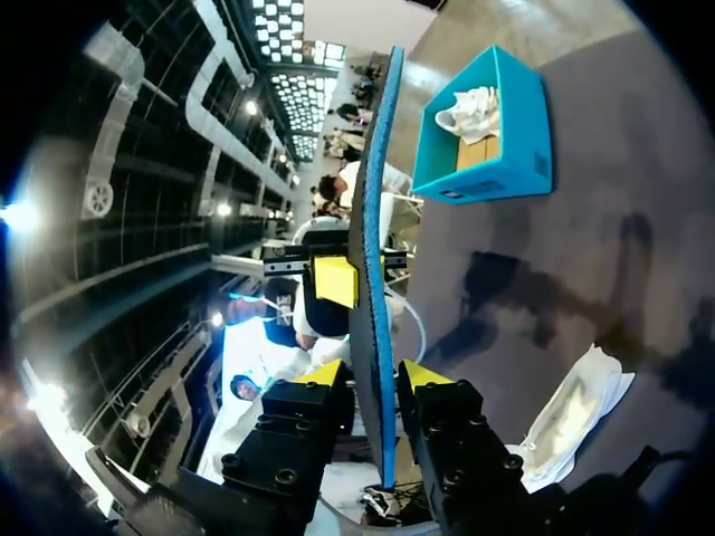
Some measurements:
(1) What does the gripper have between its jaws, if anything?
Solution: A thin flat blue and dark grey panel
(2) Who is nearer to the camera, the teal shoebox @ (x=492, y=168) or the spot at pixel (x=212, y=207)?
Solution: teal shoebox @ (x=492, y=168)
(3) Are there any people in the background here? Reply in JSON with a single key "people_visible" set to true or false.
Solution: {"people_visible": true}
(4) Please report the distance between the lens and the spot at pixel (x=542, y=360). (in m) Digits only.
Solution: 0.30
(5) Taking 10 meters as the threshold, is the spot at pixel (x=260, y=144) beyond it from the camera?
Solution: no
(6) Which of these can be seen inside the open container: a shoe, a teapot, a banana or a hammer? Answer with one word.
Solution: Shoe
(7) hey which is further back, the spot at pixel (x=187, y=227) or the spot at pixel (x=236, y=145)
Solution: spot at pixel (x=236, y=145)
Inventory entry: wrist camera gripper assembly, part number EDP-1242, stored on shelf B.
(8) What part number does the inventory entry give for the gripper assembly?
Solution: The part number given is EDP-1242.
